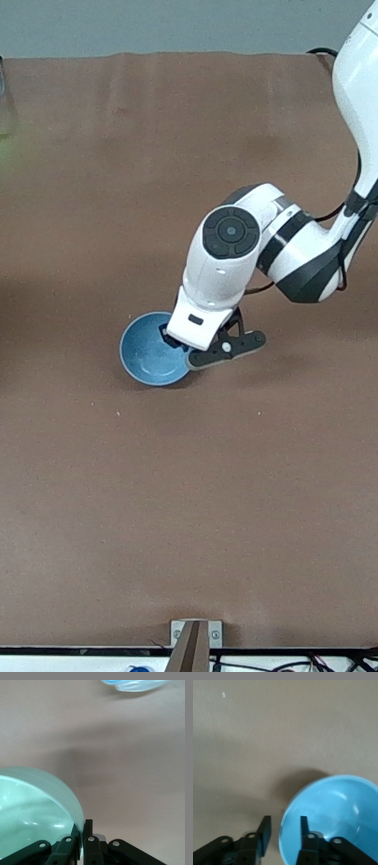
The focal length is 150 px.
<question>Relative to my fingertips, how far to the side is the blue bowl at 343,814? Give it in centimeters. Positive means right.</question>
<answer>+8</answer>
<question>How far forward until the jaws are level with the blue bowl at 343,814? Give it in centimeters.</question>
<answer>4</answer>
